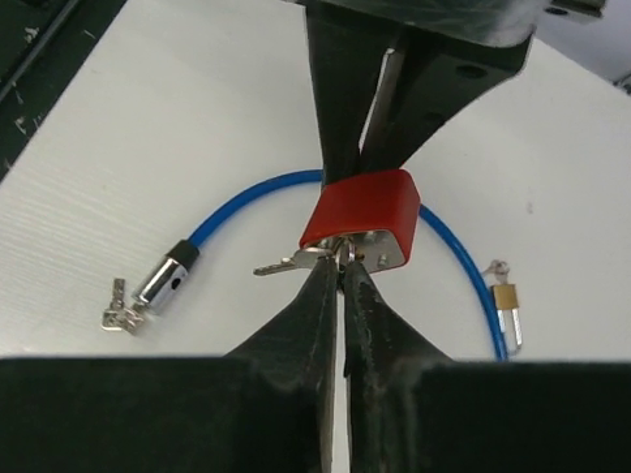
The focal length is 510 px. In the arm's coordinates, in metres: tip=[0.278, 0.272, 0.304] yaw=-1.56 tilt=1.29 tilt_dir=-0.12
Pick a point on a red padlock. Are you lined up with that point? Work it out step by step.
Red padlock: at (369, 209)
Spot straight below the gripper: (194, 368)
Gap right in the image: about 0.008 m
Gap up in the image: about 0.021 m
Image right, in the arm's axes = (cos(yaw), sin(yaw)) = (cos(-1.56), sin(-1.56)) = (0.011, -1.000)
Image up, in the arm's axes = (-sin(yaw), cos(yaw)) = (1.000, 0.011)
Move = gap right * image right + gap up * image up = 0.008 * (0.011, -1.000) + 0.021 * (1.000, 0.011) = (0.021, -0.008) m
Goal = tip + move = (0.278, 0.272) + (0.021, -0.008) = (0.299, 0.264) m
Distance to move = sqrt(0.021^2 + (-0.008)^2) = 0.022 m
Lined up (within 0.02 m)? 0.022 >= 0.02, so no
